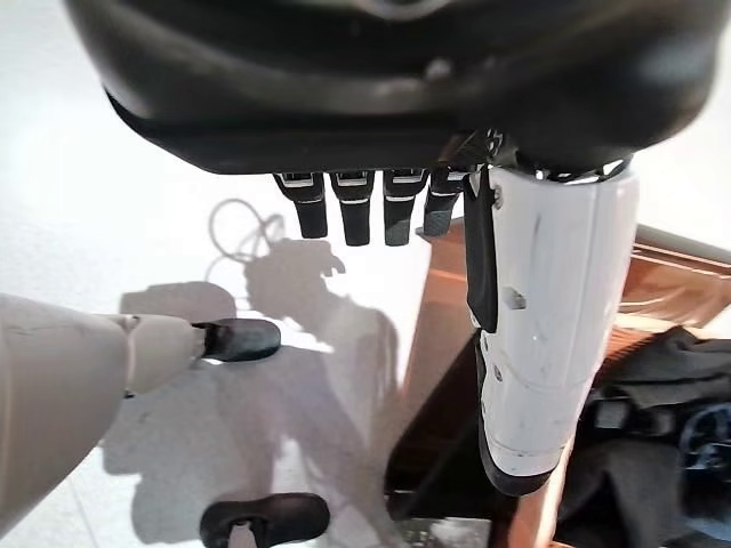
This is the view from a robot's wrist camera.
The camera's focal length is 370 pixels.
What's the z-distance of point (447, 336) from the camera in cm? 66.5 cm
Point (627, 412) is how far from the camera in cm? 33.9 cm
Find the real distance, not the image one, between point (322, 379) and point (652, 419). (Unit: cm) 42.8 cm
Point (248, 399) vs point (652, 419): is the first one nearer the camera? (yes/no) no
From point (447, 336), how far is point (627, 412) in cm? 34.2 cm
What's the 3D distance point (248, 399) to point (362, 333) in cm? 20.2 cm
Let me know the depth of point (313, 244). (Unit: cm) 63.1 cm
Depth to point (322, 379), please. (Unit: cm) 59.6 cm
